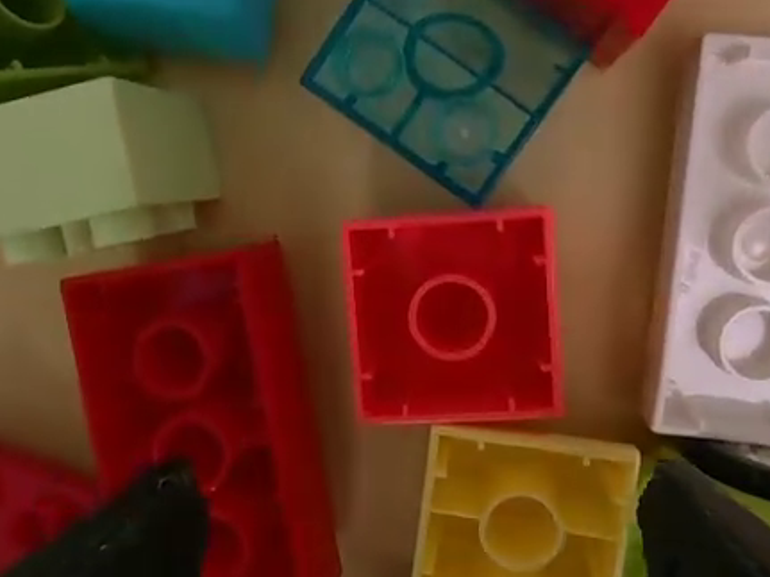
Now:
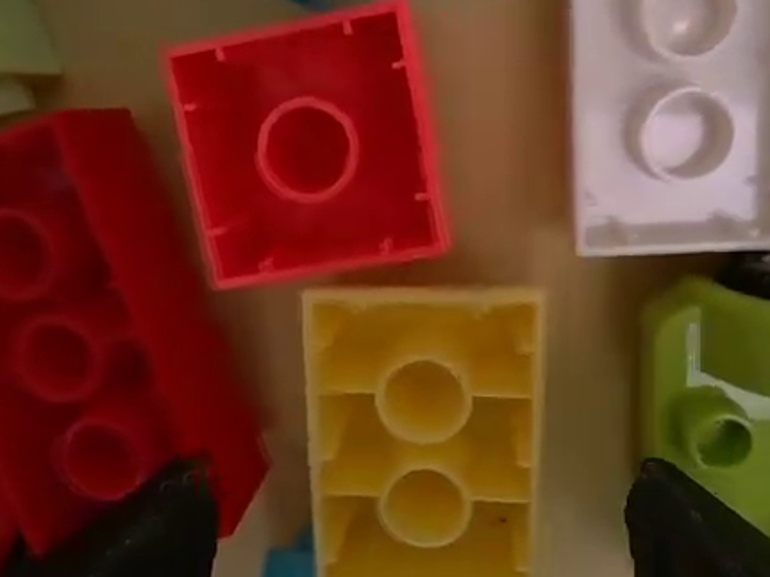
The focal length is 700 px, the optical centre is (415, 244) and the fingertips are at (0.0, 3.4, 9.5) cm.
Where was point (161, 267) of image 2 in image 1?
[291, 384]
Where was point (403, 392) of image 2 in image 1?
[501, 522]
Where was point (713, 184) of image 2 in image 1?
out of view
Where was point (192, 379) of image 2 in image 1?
[302, 487]
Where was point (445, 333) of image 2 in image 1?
[547, 475]
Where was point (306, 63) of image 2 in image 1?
[459, 246]
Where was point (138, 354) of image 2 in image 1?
[260, 459]
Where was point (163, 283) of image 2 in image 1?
[291, 399]
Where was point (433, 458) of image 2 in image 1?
out of view
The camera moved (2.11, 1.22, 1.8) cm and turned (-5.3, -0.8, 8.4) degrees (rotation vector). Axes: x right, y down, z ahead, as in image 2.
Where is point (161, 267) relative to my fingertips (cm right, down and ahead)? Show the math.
In image 1: (291, 384)
Lens distortion: small
Corrected for the turn = (291, 384) rotated by (5.3, 0.8, -8.4) degrees = (320, 333)
Disparity in x = 320 − 161 = 159 px
Pixels from centre = 320 − 415 = -95 px
Depth = (focal length × move right − pixels from centre × move ahead) ÷ disparity = (700 × 2.11 − (-95) × 1.8) ÷ 159 = (1477 − (-171)) ÷ 159 = 1648 ÷ 159 = 10.4 cm
Right of the camera = (x − centre x) × depth ÷ focal length = (161 − 415) × 10.4 ÷ 700 = -3.8 cm
Down from the camera = (y − centre y) × depth ÷ focal length = (267 − 244) × 10.4 ÷ 700 = 0.3 cm
Offset = (right, down, depth) − fingertips = (-3.8, 0.3, 10.4) − (0.0, 3.4, 9.5) = (-3.8, -3.1, 0.9) cm
Would closing now pinch that exact spot? no
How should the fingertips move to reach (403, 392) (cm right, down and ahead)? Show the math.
In image 1: (501, 522)
Lens distortion: small
Corrected for the turn = (501, 522) rotated by (5.3, 0.8, -8.4) degrees = (542, 435)
Disparity in x = 542 − 403 = 139 px
Pixels from centre = 542 − 415 = 127 px
Depth = (focal length × move right − pixels from centre × move ahead) ÷ disparity = (700 × 2.11 − 127 × 1.8) ÷ 139 = (1477 − 228.6) ÷ 139 = 1248.4 ÷ 139 = 9.0 cm
Right of the camera = (x − centre x) × depth ÷ focal length = (403 − 415) × 9.0 ÷ 700 = -0.2 cm
Down from the camera = (y − centre y) × depth ÷ focal length = (392 − 244) × 9.0 ÷ 700 = 1.9 cm
Offset = (right, down, depth) − fingertips = (-0.2, 1.9, 9.0) − (0.0, 3.4, 9.5) = (-0.2, -1.5, -0.5) cm
Would closing now pinch that exact spot? maybe
